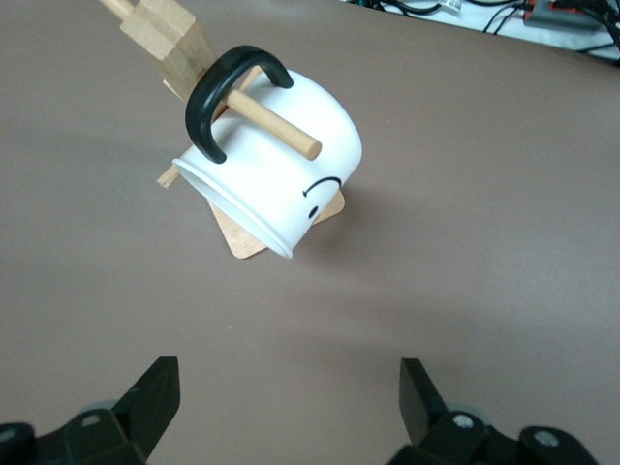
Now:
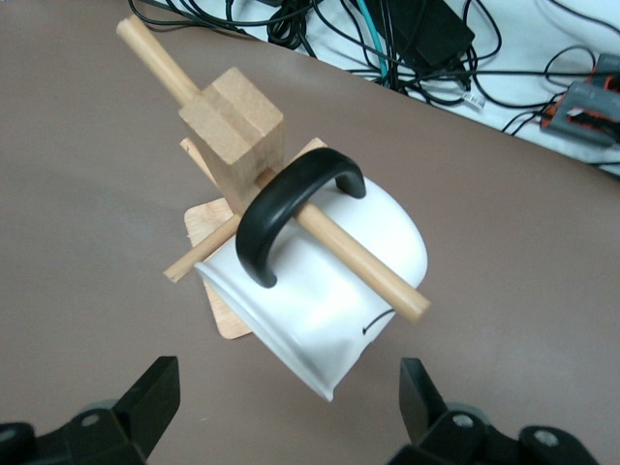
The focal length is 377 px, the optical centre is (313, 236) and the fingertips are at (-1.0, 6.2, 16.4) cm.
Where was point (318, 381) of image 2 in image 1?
[278, 240]
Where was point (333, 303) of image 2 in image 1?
[274, 171]
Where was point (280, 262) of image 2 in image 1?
[229, 144]
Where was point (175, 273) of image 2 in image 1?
[166, 179]
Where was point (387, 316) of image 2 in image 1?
[327, 183]
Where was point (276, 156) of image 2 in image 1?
[207, 57]
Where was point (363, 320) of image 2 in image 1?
[303, 184]
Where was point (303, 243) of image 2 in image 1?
[246, 128]
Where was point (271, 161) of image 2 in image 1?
[204, 61]
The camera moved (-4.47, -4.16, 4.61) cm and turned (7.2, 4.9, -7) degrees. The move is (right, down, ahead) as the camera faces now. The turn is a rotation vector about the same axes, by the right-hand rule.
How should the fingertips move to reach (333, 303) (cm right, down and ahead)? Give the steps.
Match in image 1: (274, 171)
Lens distortion: small
Without the rotation = (274, 171) rotated by (-7.2, -4.9, 7) degrees = (247, 212)
Parallax in y = 212 - 303 = -91 px
Pixels from centre = 212 - 236 = -24 px
Depth = (focal length * move down - pixels from centre * move ahead) / parallax = (377 * (-4.16) - (-24) * 4.61) / (-91) = (-1568.32 - (-110.64)) / (-91) = -1457.68 / (-91) = 16.0 cm
Right of the camera = (x - centre x) * depth / focal length = (333 - 313) * 16.0 / 377 = 0.8 cm
Down from the camera = (y - centre y) * depth / focal length = (303 - 236) * 16.0 / 377 = 2.8 cm
From the fingertips = (right, down, depth) - fingertips = (0.8, 2.8, 16.0) - (-1.0, 6.2, 16.4) = (1.8, -3.4, -0.4) cm
If I closed now, would that point be between the fingertips? no
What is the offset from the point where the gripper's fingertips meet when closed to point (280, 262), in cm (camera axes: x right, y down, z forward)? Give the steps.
Match in image 1: (229, 144)
Lens distortion: small
Without the rotation = (229, 144) rotated by (-7.2, -4.9, 7) degrees = (206, 180)
Parallax in y = 180 - 262 = -82 px
Pixels from centre = 180 - 236 = -56 px
Depth = (focal length * move down - pixels from centre * move ahead) / parallax = (377 * (-4.16) - (-56) * 4.61) / (-82) = (-1568.32 - (-258.16)) / (-82) = -1310.16 / (-82) = 16.0 cm
Right of the camera = (x - centre x) * depth / focal length = (280 - 313) * 16.0 / 377 = -1.4 cm
Down from the camera = (y - centre y) * depth / focal length = (262 - 236) * 16.0 / 377 = 1.1 cm
From the fingertips = (right, down, depth) - fingertips = (-1.4, 1.1, 16.0) - (-1.0, 6.2, 16.4) = (-0.4, -5.1, -0.4) cm
If I closed now, would that point be between the fingertips? no
